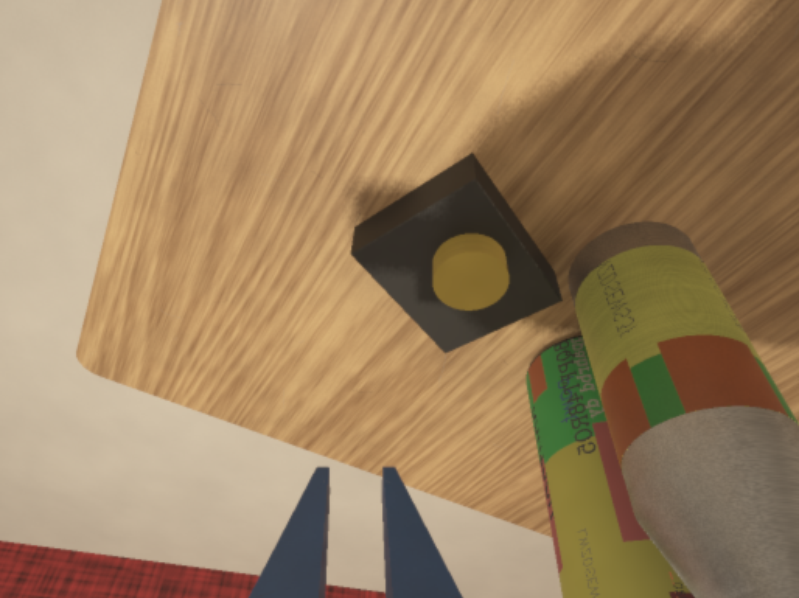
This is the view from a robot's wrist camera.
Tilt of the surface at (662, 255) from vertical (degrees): 0
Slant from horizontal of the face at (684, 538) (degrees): 70
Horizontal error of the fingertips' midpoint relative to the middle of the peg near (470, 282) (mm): 34
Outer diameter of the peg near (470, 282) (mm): 26
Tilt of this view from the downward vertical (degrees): 41
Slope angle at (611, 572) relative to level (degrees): 90
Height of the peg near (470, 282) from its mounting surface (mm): 11
